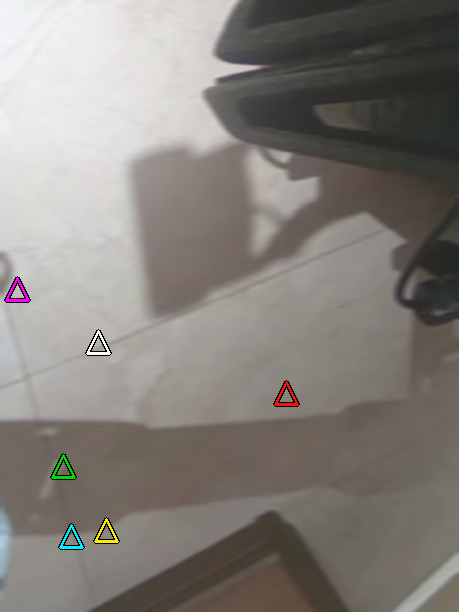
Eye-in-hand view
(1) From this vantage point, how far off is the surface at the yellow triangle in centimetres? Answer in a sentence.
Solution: The surface at the yellow triangle sits about 85.4 cm away.
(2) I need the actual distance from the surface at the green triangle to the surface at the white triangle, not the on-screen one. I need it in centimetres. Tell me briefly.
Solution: About 12.4 cm, straight-line.
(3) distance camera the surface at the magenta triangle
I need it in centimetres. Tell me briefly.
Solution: Roughly 65.2 cm.
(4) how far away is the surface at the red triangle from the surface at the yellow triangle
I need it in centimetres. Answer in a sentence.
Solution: The distance is about 19.5 cm.
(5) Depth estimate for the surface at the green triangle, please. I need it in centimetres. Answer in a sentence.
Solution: Its depth is about 77.9 cm.
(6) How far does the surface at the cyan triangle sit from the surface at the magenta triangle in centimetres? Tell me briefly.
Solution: Roughly 27.3 cm in a straight line.
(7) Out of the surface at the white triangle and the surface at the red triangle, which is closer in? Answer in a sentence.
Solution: I'd say the surface at the white triangle.
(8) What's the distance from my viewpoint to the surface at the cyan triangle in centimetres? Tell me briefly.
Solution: About 83.4 cm.
